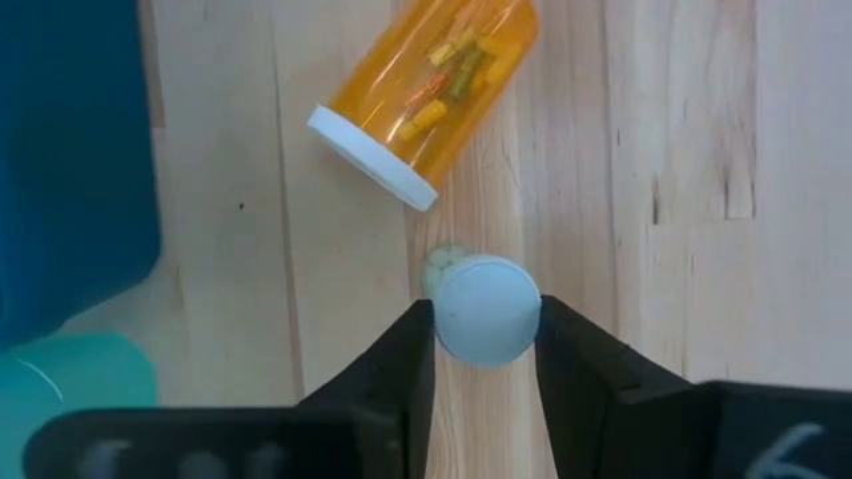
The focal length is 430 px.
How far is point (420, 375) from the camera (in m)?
0.071
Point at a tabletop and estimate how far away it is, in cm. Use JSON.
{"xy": [692, 159], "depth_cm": 15.7}
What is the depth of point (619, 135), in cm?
15.6
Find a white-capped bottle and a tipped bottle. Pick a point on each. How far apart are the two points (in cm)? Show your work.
White-capped bottle: at (486, 309), depth: about 9.6 cm
Tipped bottle: at (425, 97), depth: about 12.3 cm
Difference in the image plane: about 5.8 cm
Depth difference = 12.3 - 9.6 = 2.7 cm
Straight-line distance = sqrt(difference in the image plane^2 + depth difference^2) = sqrt(5.8^2 + 2.7^2) = 6.4 cm
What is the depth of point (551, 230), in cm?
15.9
